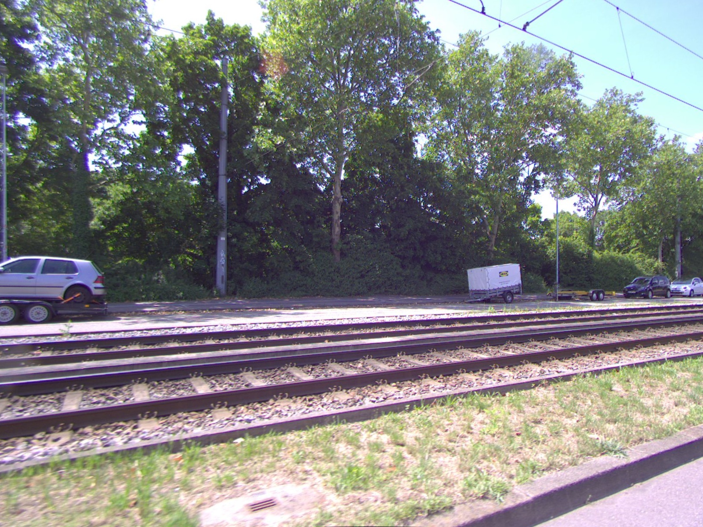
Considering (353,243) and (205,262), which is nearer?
(205,262)

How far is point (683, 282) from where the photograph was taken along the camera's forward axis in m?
31.8

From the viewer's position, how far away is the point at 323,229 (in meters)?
23.9

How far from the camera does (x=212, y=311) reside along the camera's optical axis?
15.1m

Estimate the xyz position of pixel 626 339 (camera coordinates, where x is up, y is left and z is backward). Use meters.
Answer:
(-1.45, -5.48, -8.33)

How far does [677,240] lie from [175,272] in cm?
5089

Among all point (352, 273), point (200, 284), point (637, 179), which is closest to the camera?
point (200, 284)

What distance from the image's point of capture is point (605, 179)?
37869mm

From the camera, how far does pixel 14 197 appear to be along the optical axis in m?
22.6

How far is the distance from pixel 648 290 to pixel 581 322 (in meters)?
23.2

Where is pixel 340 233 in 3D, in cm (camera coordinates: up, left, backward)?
(180, 64, -2695)

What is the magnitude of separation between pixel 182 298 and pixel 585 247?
1222 inches

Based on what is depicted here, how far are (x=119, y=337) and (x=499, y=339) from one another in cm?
735

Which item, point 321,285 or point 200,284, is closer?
point 200,284

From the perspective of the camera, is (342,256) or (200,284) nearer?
(200,284)

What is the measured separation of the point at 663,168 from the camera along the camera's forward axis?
3901cm

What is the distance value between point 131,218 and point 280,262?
7507mm

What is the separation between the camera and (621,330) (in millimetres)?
10413

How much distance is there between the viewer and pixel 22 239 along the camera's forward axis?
22.6 metres

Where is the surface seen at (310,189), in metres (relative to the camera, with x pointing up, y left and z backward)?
(3.65, 2.09, -22.52)

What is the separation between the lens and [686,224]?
138 ft

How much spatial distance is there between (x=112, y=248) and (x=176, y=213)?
5.15 metres

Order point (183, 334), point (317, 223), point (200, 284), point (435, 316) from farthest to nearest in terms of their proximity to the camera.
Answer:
1. point (317, 223)
2. point (200, 284)
3. point (435, 316)
4. point (183, 334)
